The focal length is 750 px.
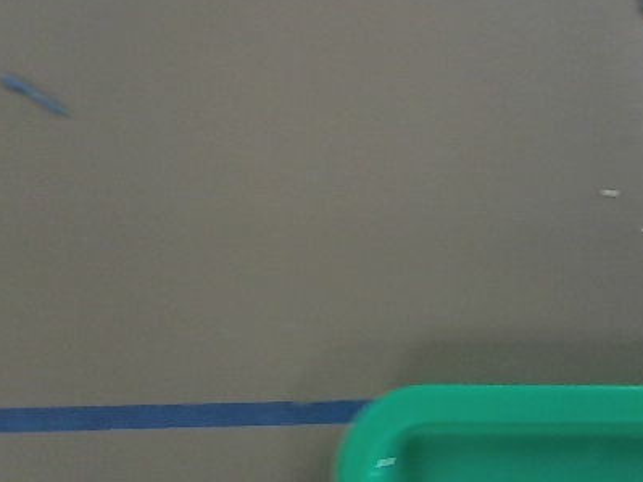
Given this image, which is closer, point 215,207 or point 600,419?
point 600,419

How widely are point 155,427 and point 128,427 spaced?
0.011m

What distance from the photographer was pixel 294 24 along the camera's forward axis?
320mm

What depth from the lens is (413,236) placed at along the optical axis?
1.052 ft

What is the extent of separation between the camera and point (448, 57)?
0.321 m

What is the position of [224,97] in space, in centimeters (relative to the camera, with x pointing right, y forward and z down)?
(-4.1, 32.0, -6.1)

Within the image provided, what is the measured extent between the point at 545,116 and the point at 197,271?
0.540ft

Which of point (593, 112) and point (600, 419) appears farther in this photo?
point (593, 112)

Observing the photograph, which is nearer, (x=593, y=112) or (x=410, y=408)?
(x=410, y=408)

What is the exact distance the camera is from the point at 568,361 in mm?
320

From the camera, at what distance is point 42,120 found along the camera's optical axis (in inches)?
12.53

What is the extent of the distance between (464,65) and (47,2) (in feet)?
0.589

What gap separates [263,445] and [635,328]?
0.167 meters

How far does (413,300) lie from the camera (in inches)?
12.61

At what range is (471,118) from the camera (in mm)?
321

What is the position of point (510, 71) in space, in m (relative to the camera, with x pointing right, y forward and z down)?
(0.083, 0.321, -0.075)

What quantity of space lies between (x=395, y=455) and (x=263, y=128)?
14.4cm

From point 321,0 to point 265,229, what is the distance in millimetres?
102

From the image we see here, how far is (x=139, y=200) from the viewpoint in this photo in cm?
31.8

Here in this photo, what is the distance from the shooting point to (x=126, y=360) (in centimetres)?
31.7

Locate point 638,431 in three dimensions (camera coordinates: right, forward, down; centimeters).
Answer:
(12.5, 29.2, 7.5)
